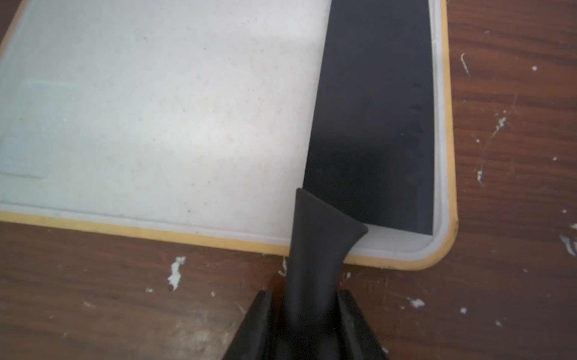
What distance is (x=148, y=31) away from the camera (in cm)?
12.8

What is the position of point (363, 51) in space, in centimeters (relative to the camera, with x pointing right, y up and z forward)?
(4.2, 7.5, 12.6)

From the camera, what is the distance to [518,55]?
0.134 meters

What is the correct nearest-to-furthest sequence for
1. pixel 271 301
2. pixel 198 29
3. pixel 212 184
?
pixel 271 301 → pixel 212 184 → pixel 198 29

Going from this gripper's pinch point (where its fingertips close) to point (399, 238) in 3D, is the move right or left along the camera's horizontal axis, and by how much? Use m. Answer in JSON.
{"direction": "right", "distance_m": 0.053}

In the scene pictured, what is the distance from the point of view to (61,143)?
0.112m

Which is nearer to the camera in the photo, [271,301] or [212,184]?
[271,301]

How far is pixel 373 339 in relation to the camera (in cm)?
6.3

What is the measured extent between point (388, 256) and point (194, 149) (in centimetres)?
11.5

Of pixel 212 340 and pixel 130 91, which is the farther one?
pixel 130 91

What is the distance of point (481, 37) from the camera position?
0.136 metres

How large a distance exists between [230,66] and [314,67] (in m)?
0.052

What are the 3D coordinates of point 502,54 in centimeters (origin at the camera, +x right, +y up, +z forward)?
(13.8, 7.8, 13.4)

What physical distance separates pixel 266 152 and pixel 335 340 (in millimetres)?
86

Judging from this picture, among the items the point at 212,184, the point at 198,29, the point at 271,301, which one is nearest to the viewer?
the point at 271,301

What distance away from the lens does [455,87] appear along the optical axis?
127 mm

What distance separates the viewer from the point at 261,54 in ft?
0.413

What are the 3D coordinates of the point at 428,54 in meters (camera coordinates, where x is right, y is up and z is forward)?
(0.083, 0.074, 0.127)

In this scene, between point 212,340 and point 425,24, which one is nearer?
point 212,340

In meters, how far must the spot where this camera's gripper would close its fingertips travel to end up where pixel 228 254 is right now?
0.038

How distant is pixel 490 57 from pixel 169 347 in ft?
0.792

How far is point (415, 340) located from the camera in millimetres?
96

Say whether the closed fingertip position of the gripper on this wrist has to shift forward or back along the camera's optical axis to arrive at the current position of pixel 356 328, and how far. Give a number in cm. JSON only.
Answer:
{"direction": "back", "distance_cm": 2.8}

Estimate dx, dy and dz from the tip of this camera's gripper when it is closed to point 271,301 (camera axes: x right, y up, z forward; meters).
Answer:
(-0.011, 0.001, -0.008)

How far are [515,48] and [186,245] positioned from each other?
0.235 m

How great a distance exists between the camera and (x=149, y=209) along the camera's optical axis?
0.342 ft

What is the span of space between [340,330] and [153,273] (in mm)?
91
